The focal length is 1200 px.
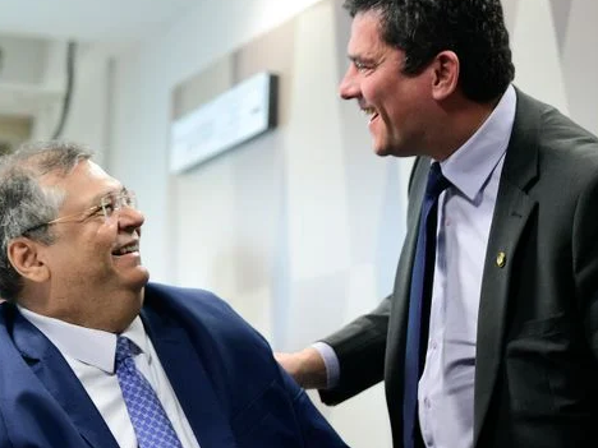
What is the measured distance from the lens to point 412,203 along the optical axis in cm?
212

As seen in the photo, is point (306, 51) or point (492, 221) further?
point (306, 51)

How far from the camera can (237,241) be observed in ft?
11.2

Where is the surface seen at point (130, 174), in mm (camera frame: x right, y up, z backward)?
(-599, 178, -4282)

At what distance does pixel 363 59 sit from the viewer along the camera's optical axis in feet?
6.21

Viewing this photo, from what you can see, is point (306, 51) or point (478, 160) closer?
point (478, 160)

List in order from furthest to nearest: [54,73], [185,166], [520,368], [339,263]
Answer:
[54,73] → [185,166] → [339,263] → [520,368]

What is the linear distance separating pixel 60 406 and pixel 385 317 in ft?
2.15

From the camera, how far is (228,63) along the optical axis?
3519 millimetres

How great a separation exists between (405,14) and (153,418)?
0.74 metres

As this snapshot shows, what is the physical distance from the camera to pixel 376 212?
2.72m

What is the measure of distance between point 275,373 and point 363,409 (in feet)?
2.53

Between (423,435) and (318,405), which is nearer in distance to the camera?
(423,435)

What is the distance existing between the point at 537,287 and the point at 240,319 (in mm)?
585

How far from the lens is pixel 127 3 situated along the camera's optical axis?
384 centimetres

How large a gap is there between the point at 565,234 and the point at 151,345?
2.42 feet

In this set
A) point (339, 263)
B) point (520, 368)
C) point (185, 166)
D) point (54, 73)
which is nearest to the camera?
point (520, 368)

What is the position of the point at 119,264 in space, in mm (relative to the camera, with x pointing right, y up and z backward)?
(-293, -67, -1965)

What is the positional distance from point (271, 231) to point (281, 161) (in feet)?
0.64

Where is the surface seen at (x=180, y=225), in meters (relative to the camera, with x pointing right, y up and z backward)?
(-0.37, 0.00, -3.81)

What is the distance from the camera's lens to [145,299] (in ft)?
6.82

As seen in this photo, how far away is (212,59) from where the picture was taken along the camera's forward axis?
366 centimetres

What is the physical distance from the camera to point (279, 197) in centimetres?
317
